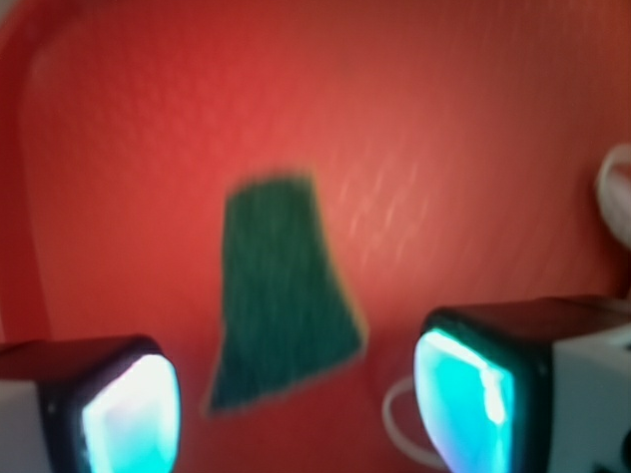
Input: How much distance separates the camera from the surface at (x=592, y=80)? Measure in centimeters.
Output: around 10 centimeters
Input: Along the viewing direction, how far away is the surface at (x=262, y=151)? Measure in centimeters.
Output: around 11 centimeters
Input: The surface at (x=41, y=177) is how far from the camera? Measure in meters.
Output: around 0.11 meters
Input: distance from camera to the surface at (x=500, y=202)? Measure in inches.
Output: around 4 inches
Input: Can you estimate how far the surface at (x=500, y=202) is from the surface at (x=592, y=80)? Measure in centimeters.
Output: around 6 centimeters
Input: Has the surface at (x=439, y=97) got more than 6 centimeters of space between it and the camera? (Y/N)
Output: Y
